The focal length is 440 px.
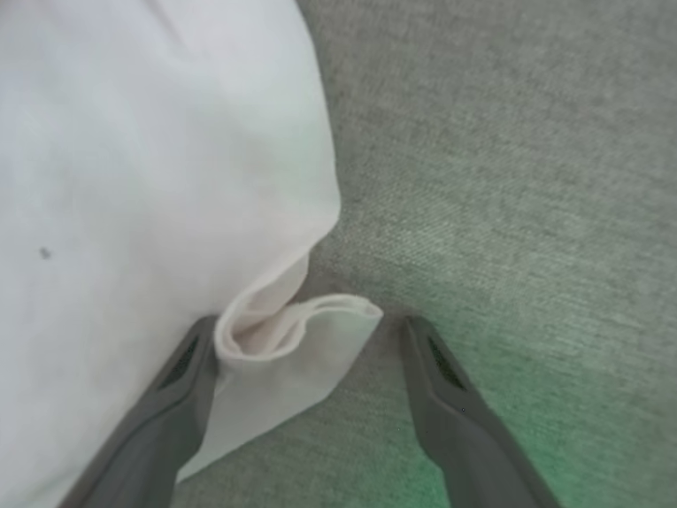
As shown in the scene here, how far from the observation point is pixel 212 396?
86mm

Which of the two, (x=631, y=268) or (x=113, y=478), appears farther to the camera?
(x=631, y=268)

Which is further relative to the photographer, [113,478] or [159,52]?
[159,52]

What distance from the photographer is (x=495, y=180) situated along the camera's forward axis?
0.326 feet

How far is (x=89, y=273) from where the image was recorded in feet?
0.298

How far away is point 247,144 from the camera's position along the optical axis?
0.091 metres

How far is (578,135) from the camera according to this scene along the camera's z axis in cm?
10.1

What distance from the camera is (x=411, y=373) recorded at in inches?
3.53

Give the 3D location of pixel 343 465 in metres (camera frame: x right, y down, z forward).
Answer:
(0.001, 0.047, 0.097)

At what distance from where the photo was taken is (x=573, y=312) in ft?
0.325

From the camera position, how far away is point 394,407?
9.8cm

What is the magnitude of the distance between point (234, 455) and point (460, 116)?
0.090 m

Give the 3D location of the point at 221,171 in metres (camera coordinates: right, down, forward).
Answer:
(-0.025, -0.018, 0.092)

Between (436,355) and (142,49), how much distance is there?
0.288ft

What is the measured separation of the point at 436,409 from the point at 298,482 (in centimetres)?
3.9

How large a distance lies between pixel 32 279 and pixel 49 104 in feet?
0.127

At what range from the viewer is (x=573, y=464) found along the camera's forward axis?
9.8cm

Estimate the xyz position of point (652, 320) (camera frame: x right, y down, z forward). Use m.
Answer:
(0.067, 0.014, 0.100)

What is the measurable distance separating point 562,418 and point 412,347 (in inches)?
1.49

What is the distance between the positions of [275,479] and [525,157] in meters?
0.089
